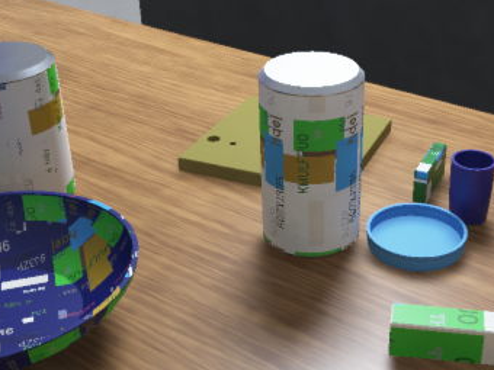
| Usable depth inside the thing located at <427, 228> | 9 millimeters |
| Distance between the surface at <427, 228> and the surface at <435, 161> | 60 millimeters |
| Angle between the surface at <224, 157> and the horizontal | 1 deg |
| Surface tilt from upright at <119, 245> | 34 deg |
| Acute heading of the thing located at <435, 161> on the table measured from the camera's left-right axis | 62 deg |
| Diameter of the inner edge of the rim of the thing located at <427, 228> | 63 millimeters |
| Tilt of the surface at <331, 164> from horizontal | 90 deg |
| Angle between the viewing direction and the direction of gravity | 60 deg |
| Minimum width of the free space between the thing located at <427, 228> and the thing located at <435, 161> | 19 millimeters |
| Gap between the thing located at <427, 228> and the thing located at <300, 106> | 5 millimeters |
